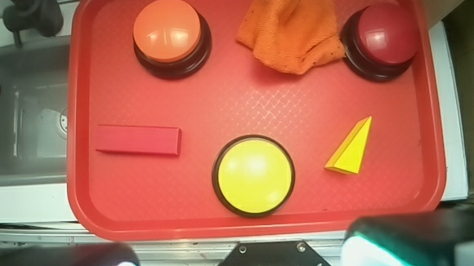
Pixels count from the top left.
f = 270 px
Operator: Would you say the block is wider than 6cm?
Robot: no
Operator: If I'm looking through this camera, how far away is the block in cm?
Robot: Maybe 28.2cm.
